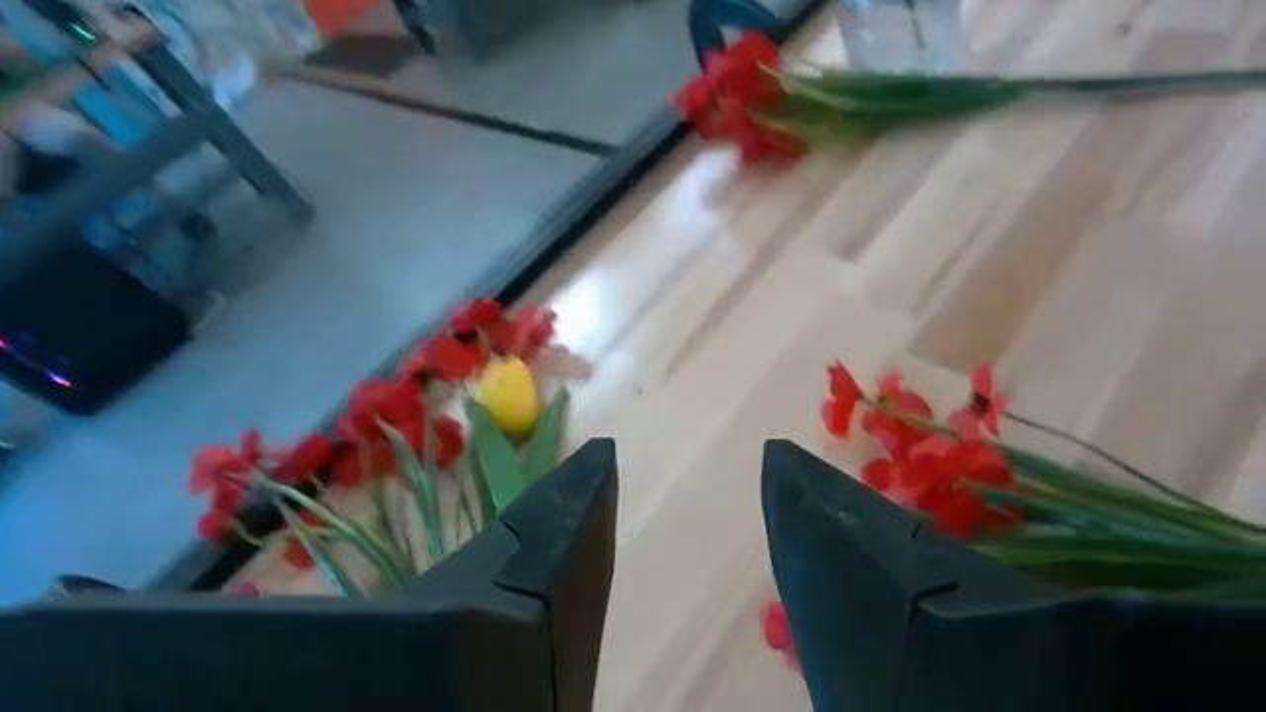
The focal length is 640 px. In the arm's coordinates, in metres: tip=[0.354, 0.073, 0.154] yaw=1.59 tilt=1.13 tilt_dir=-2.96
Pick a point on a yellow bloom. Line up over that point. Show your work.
Yellow bloom: pixel (509, 398)
Going straight down, the gripper lands: below the image
Error right in the image ≈ -0.129 m
Error up in the image ≈ 0.158 m
Image right, in the arm's axes = (cos(yaw), sin(yaw)) = (cos(1.59), sin(1.59)) = (-0.019, 1.000)
Image up, in the arm's axes = (-sin(yaw), cos(yaw)) = (-1.000, -0.019)
Move = error right × image right + error up × image up = -0.129 × (-0.019, 1.000) + 0.158 × (-1.000, -0.019) = (-0.156, -0.132) m
Goal = tip + move = (0.354, 0.073) + (-0.156, -0.132) = (0.198, -0.059) m
Distance to move = √((-0.156)² + (-0.132)²) = 0.204 m
Lined up already (within 0.02 m)? 0.204 ≥ 0.02, so no
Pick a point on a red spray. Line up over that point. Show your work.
Red spray: pixel (930, 445)
Going straight down, the gripper lands: below the image
Error right in the image ≈ 0.059 m
Error up in the image ≈ 0.080 m
Image right, in the arm's axes = (cos(yaw), sin(yaw)) = (cos(1.59), sin(1.59)) = (-0.019, 1.000)
Image up, in the arm's axes = (-sin(yaw), cos(yaw)) = (-1.000, -0.019)
Move = error right × image right + error up × image up = 0.059 × (-0.019, 1.000) + 0.080 × (-1.000, -0.019) = (-0.081, 0.057) m
Goal = tip + move = (0.354, 0.073) + (-0.081, 0.057) = (0.273, 0.130) m
Distance to move = √((-0.081)² + 0.057²) = 0.099 m
Lined up already (within 0.02 m)? 0.099 ≥ 0.02, so no
